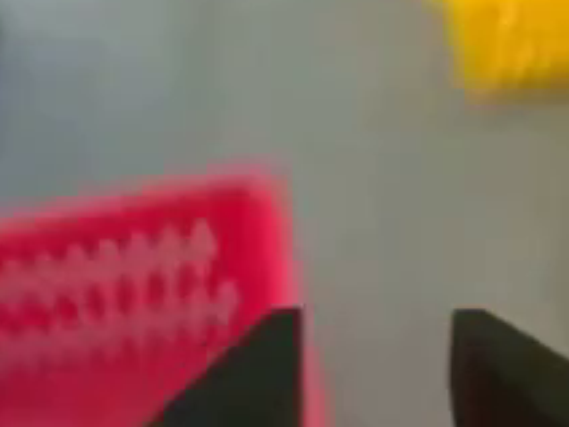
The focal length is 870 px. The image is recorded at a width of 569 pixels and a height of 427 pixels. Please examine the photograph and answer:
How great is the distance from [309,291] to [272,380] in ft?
0.47

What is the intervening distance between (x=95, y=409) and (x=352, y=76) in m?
0.12

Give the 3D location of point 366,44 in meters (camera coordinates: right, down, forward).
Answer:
(0.025, -0.051, 0.259)

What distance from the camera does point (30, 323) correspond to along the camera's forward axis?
211mm

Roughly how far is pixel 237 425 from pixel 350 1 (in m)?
0.21

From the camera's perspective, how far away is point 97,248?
19.2cm

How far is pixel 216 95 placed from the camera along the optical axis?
0.844 ft

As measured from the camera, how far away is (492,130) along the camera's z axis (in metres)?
0.24

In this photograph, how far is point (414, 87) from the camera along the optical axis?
25.1cm

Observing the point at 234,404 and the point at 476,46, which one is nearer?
the point at 234,404

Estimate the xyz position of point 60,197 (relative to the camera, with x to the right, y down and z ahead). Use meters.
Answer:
(-0.063, -0.005, 0.247)

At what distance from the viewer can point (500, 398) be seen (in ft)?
0.28

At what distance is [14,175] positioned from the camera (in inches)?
9.94

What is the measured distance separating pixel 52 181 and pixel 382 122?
0.314 ft

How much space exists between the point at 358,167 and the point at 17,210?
3.80 inches

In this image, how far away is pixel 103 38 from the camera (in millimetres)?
273

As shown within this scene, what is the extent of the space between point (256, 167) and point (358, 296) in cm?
4.8

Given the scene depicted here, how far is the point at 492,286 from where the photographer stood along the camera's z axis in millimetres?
220

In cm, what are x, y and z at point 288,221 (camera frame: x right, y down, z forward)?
(0.1, 0.2, 23.6)
